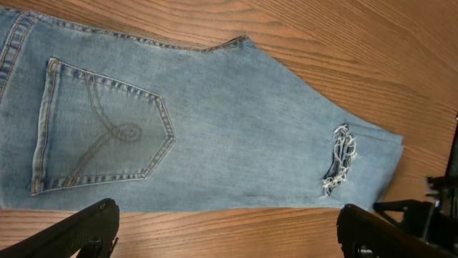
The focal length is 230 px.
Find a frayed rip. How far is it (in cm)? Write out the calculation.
Location: (340, 161)
Endpoints: (333, 190), (349, 127)
Apparent size = √((349 - 333)² + (190 - 127)²) = 65 px
Real size ≈ 13.0 cm
Distance = focal length × real size / apparent size = 230 × 13.0 / 65 = 46.0 cm
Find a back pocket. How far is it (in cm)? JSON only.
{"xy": [101, 129], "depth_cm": 26.7}
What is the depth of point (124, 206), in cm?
29.6
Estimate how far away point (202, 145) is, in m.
0.33
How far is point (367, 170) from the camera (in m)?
0.50
